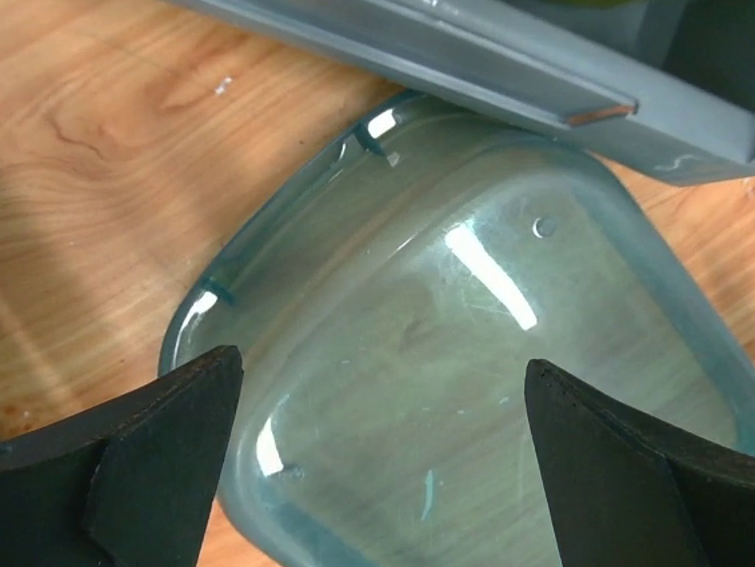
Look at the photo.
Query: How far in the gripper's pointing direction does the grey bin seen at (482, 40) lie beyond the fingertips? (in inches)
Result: 3.3
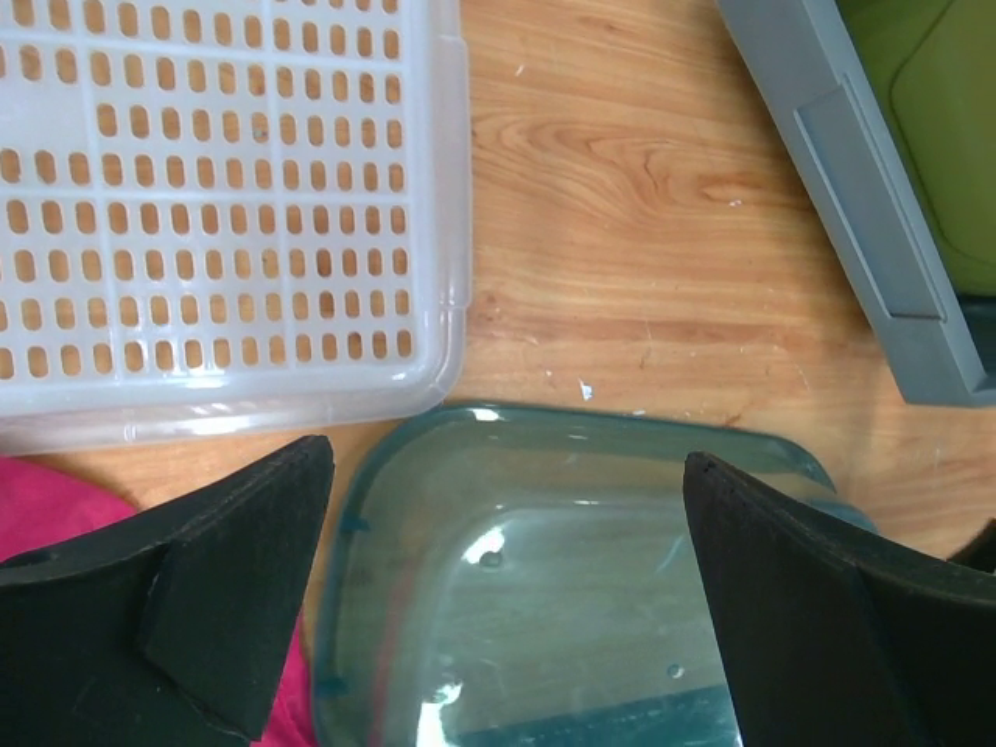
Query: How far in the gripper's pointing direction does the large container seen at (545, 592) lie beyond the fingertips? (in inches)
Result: 2.6
